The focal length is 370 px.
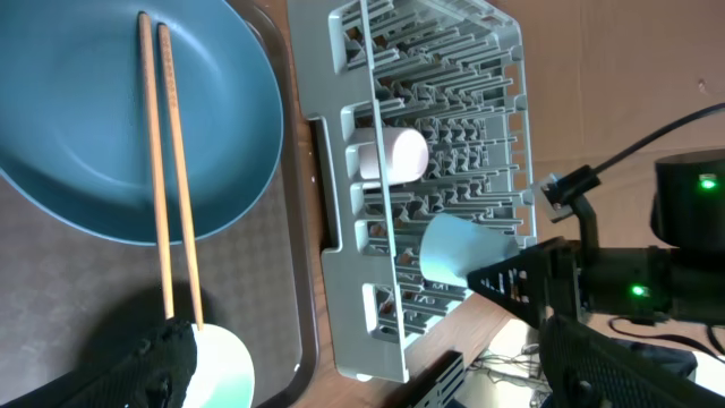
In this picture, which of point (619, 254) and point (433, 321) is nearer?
point (619, 254)

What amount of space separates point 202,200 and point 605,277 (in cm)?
33.6

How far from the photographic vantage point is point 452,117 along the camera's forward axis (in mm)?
639

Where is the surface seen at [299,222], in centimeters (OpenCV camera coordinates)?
(-7.0, 1.9, 39.3)

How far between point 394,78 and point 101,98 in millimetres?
358

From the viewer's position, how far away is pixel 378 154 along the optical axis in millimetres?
364

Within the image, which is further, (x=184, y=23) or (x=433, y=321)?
(x=433, y=321)

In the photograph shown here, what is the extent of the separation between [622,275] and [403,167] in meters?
0.21

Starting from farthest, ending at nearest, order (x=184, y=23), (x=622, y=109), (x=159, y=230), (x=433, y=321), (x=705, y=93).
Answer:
(x=622, y=109) → (x=705, y=93) → (x=433, y=321) → (x=184, y=23) → (x=159, y=230)

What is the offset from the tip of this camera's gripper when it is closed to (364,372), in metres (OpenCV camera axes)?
(0.000, 0.160, 0.329)

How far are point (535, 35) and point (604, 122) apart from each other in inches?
9.96

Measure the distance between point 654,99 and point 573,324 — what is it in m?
0.85

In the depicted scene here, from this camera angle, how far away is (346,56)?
1.234 feet

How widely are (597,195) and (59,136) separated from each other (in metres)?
0.90

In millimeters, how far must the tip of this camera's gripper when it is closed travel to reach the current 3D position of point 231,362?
259

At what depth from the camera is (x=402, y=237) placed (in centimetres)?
45.1

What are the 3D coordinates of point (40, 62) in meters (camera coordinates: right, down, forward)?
(-0.212, -0.093, 0.238)

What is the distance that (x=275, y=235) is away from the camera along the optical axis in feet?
1.26

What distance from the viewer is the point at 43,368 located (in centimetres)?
24.1

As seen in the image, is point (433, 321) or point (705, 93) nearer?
point (433, 321)

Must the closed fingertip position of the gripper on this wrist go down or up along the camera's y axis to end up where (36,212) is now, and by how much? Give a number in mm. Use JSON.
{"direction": "up", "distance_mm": 29}

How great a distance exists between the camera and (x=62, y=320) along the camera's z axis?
249 millimetres

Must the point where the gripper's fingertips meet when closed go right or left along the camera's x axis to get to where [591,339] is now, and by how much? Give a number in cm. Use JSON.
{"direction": "right", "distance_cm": 4.8}

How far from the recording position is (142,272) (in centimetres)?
28.7

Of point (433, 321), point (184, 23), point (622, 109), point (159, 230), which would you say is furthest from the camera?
point (622, 109)

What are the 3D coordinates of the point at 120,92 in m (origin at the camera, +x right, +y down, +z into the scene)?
(-0.185, -0.085, 0.276)

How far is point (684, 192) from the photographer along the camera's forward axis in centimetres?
24.7
